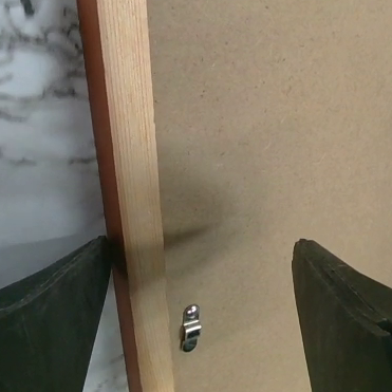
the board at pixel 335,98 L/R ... right
